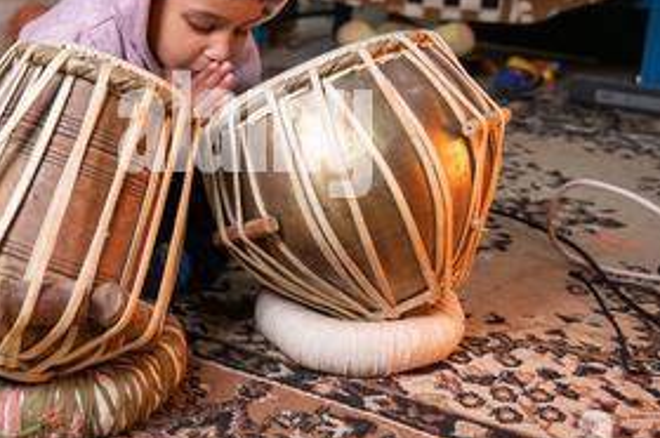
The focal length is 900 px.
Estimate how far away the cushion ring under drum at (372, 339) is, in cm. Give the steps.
Edge pixels: (256, 327), (465, 331)
True span ≈ 22.4 cm
Span in pixels = sqrt((465 - 256)^2 + (331 - 327)^2) = 209 px
Depth = focal length * true span / span in pixels = 900 * 22.4 / 209 = 96.5 cm
